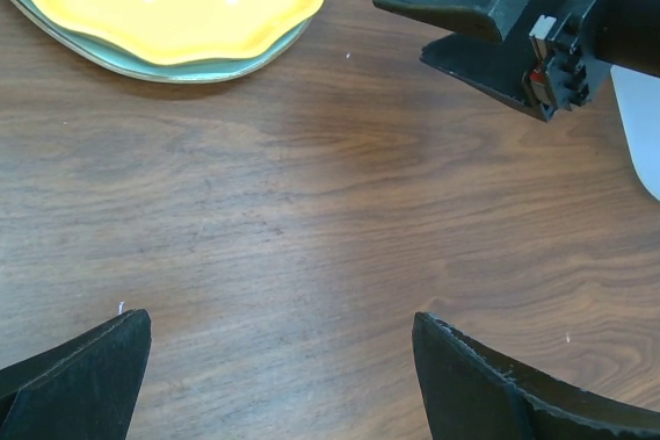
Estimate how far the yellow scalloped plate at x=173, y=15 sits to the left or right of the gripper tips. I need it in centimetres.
left by 6.2 centimetres

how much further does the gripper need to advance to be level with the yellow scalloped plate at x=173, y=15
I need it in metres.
0.176 metres

